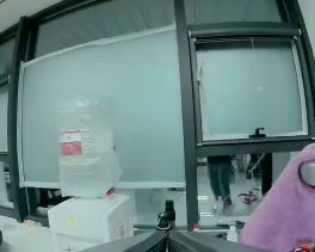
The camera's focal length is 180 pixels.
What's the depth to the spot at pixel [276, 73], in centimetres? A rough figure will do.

113 cm

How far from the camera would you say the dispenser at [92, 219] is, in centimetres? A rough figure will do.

62 cm

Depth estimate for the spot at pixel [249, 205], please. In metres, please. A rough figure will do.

1.16 m

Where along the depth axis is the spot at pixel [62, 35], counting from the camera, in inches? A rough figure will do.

65 in

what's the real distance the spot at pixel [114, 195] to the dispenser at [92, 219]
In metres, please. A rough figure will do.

0.22 m

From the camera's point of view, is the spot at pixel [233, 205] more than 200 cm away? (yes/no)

no

